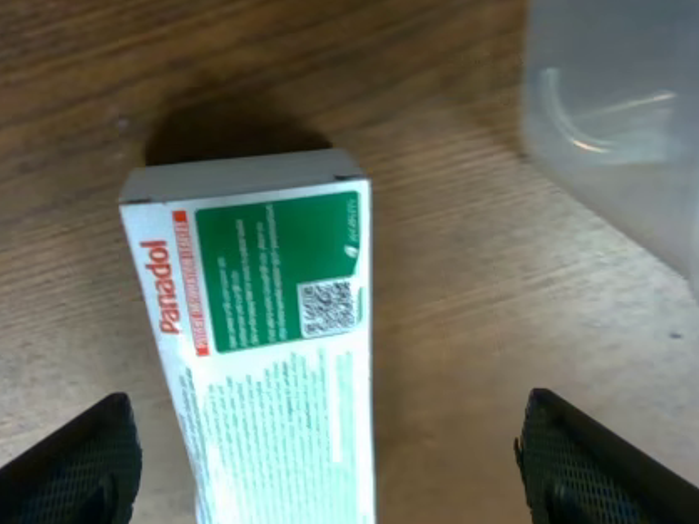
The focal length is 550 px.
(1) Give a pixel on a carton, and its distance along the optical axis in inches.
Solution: (325, 479), 5.5 in
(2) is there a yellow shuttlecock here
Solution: No
